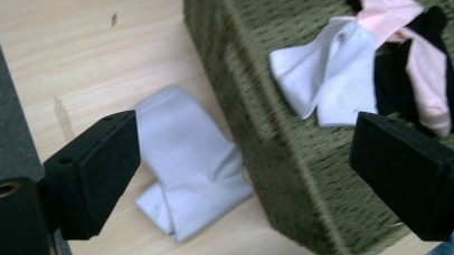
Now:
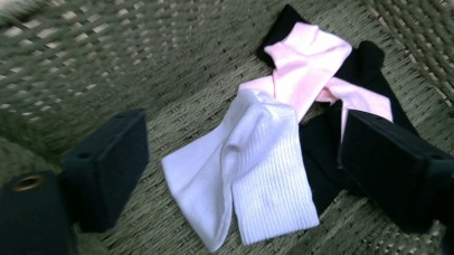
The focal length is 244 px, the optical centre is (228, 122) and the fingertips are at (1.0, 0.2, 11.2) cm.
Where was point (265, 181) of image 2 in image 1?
[342, 86]
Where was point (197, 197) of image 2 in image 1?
[297, 79]
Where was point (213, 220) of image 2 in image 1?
[308, 94]
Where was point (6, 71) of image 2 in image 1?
out of view
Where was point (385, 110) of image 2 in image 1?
[440, 61]
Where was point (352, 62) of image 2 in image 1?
[420, 22]
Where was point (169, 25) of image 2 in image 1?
out of view
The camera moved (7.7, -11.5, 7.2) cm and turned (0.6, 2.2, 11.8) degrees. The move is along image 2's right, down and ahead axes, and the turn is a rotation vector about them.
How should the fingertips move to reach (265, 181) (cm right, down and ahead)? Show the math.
Same point in image 1: (342, 86)
Lens distortion: small
Corrected for the turn = (342, 86) rotated by (-0.6, -2.2, -11.8) degrees = (321, 68)
Shift in y = 68 - 181 = -113 px
Pixels from centre = 68 - 122 = -54 px
Depth = (focal length × move down - pixels from centre × move ahead) / shift = (244 × (-11.5) - (-54) × 7.2) / (-113) = (-2806 - (-388.8)) / (-113) = -2417.2 / (-113) = 21.4 cm
Right of the camera = (x - centre x) × depth / focal length = (265 - 228) × 21.4 / 244 = 3.2 cm
Down from the camera = (y - centre y) × depth / focal length = (181 - 122) × 21.4 / 244 = 5.2 cm
From the fingertips = (right, down, depth) - fingertips = (3.2, 5.2, 21.4) - (1.0, 0.2, 11.2) = (2.2, 5.0, 10.2) cm
Would the fingertips close on that exact spot? no
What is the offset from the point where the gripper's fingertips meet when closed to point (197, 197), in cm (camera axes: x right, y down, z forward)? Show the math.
Same point in image 1: (297, 79)
Lens distortion: small
Corrected for the turn = (297, 79) rotated by (-0.6, -2.2, -11.8) degrees = (277, 70)
Shift in y = 70 - 197 = -127 px
Pixels from centre = 70 - 122 = -52 px
Depth = (focal length × move down - pixels from centre × move ahead) / shift = (244 × (-11.5) - (-52) × 7.2) / (-127) = (-2806 - (-374.4)) / (-127) = -2431.6 / (-127) = 19.1 cm
Right of the camera = (x - centre x) × depth / focal length = (197 - 228) × 19.1 / 244 = -2.4 cm
Down from the camera = (y - centre y) × depth / focal length = (197 - 122) × 19.1 / 244 = 5.9 cm
From the fingertips = (right, down, depth) - fingertips = (-2.4, 5.9, 19.1) - (1.0, 0.2, 11.2) = (-3.4, 5.7, 7.9) cm
Would the fingertips close on that exact spot? no
